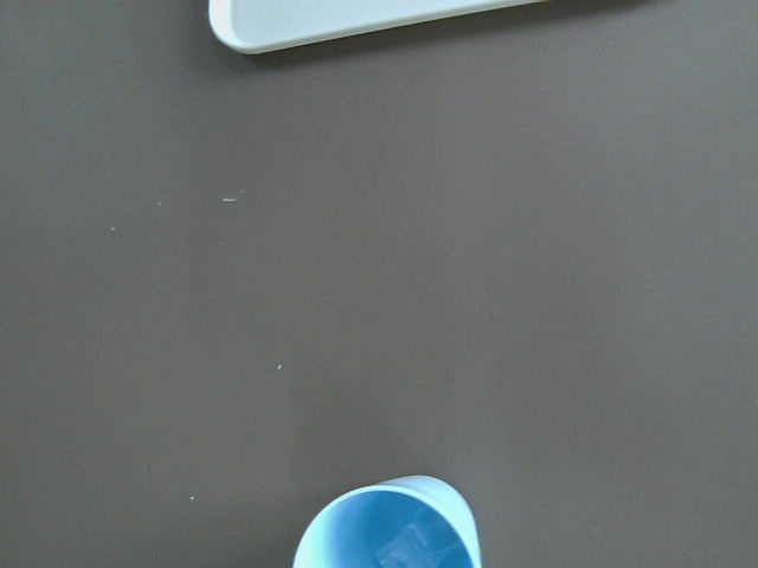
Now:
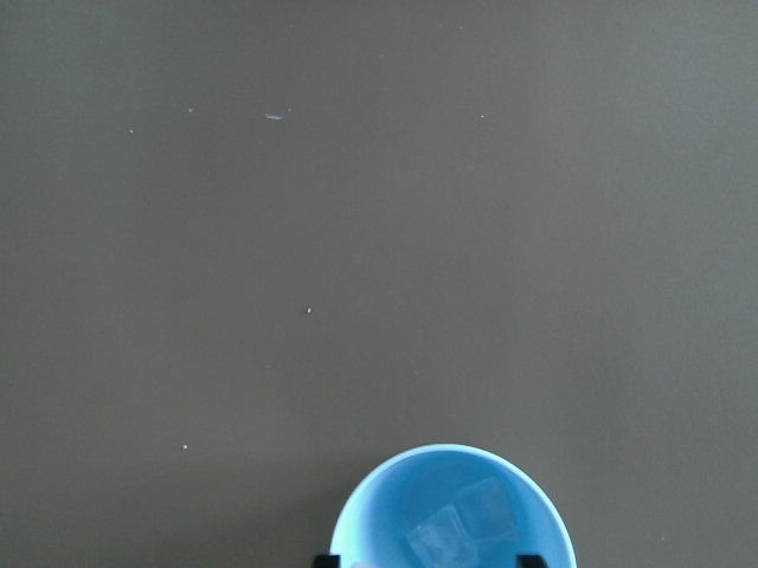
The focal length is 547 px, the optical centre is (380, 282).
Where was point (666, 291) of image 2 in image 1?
[578, 314]
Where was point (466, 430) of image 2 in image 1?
[422, 455]
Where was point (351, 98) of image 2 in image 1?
[292, 175]
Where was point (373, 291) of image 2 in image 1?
[331, 344]
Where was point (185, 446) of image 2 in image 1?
[192, 498]
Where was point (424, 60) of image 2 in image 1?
[350, 133]
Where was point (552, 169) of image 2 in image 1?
[469, 217]
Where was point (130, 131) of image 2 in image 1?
[112, 228]
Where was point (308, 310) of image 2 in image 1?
[278, 367]
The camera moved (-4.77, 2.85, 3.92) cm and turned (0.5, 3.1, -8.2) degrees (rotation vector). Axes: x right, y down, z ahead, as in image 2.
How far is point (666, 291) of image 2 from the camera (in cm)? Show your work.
Same point in image 1: (578, 314)
Lens distortion: small
Without the rotation = (578, 314) rotated by (-0.5, -3.1, 8.2) degrees = (539, 344)
Disparity in x = 539 - 666 = -127 px
Pixels from centre = 539 - 380 = 159 px
Depth = (focal length · move right - pixels from centre · move ahead) / disparity = (547 · (-4.77) - 159 · 3.92) / (-127) = (-2609.19 - 623.28) / (-127) = -3232.47 / (-127) = 25.5 cm
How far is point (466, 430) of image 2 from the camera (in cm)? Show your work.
Same point in image 1: (422, 455)
Lens distortion: small
Without the rotation = (422, 455) rotated by (-0.5, -3.1, 8.2) degrees = (367, 462)
Disparity in x = 367 - 466 = -99 px
Pixels from centre = 367 - 380 = -13 px
Depth = (focal length · move right - pixels from centre · move ahead) / disparity = (547 · (-4.77) - (-13) · 3.92) / (-99) = (-2609.19 - (-50.96)) / (-99) = -2558.23 / (-99) = 25.8 cm
